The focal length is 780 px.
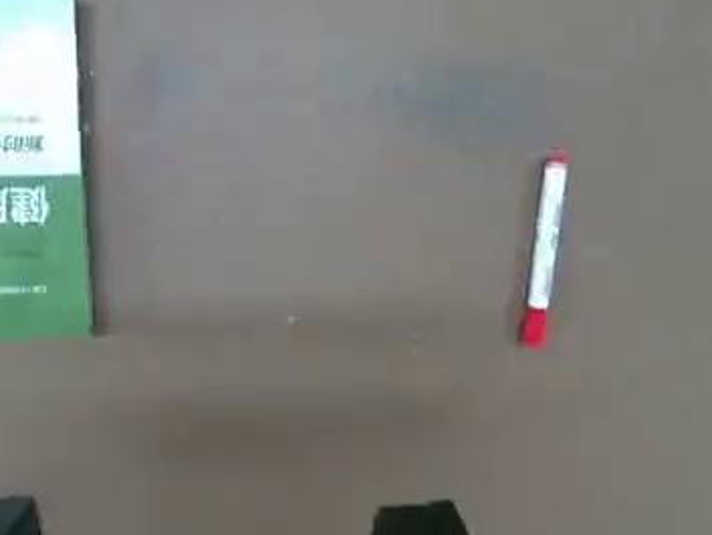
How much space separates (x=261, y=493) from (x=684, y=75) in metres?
0.449

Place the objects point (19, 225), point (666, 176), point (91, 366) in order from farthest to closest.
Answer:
point (666, 176)
point (91, 366)
point (19, 225)

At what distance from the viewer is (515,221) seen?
1.983 ft

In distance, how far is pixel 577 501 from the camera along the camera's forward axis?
641 millimetres

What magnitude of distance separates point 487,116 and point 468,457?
0.262 meters

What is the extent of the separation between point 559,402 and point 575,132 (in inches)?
8.16

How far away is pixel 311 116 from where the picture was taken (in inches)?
22.49

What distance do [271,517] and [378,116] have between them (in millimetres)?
318

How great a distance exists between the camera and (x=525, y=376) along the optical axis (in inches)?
24.46

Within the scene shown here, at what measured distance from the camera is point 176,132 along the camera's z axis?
55.8cm

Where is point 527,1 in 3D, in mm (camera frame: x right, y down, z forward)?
(123, -194, 586)

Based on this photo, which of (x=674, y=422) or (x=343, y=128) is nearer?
(x=343, y=128)

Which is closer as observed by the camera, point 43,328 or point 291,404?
point 43,328

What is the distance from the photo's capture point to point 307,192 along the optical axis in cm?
57.8

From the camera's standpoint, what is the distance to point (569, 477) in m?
0.637

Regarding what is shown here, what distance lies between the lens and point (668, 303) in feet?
2.070

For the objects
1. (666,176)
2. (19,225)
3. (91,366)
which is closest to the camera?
(19,225)

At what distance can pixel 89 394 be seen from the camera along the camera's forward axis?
1.874ft

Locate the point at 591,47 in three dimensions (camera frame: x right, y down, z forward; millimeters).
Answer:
(172, -162, 597)

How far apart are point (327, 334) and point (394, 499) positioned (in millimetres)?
143

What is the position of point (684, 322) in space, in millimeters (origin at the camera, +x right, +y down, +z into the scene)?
(251, 42, 635)

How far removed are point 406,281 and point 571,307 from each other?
0.130 metres
